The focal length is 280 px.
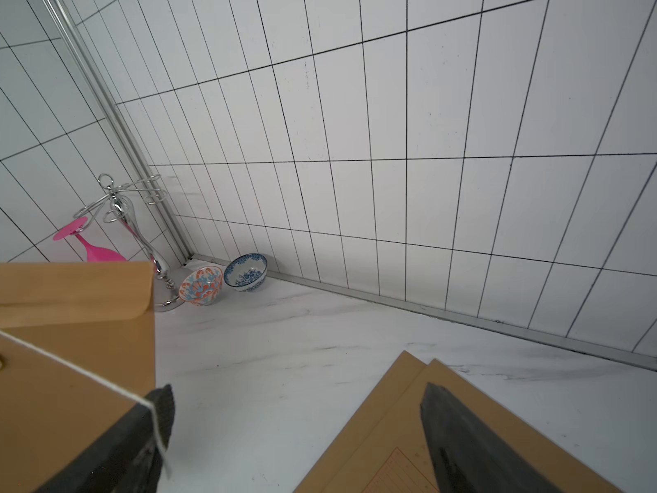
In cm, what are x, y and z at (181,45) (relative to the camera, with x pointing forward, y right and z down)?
(49.3, -28.1, -35.8)

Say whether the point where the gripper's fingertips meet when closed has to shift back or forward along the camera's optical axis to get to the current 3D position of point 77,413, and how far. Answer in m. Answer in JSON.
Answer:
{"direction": "forward", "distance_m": 0.135}

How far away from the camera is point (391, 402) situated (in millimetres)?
473

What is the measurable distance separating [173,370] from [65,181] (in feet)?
1.658

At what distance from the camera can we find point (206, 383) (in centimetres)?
53.5

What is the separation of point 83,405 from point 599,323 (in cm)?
65.4

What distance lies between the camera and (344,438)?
0.440 meters

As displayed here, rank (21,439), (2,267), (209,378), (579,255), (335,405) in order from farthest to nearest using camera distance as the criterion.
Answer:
1. (209,378)
2. (335,405)
3. (579,255)
4. (21,439)
5. (2,267)

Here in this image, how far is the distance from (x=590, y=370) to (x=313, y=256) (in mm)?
507

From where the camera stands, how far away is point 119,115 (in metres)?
0.673

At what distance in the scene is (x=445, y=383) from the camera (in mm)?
488

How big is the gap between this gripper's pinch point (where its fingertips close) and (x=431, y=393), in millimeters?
45

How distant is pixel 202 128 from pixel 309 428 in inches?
23.70

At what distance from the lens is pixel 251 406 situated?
0.491 metres

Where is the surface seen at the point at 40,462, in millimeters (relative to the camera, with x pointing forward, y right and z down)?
(231, -276, 194)

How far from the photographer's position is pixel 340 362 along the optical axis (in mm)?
538

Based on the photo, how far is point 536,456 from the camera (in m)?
0.406

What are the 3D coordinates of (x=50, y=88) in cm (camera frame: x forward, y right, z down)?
(55.7, -63.9, -34.0)

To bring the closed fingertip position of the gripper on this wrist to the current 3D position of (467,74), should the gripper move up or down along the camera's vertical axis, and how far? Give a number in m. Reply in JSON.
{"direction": "up", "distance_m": 0.241}

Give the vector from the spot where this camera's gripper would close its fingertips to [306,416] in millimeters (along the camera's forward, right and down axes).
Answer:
(376, -30, 221)

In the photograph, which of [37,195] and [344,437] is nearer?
[344,437]

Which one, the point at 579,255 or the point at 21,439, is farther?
the point at 579,255

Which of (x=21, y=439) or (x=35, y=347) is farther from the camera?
(x=21, y=439)

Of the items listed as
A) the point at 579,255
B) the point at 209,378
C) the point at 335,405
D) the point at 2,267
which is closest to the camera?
the point at 2,267

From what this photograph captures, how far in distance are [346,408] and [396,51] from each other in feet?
1.649

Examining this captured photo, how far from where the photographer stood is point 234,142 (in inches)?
22.67

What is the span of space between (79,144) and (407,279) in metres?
0.839
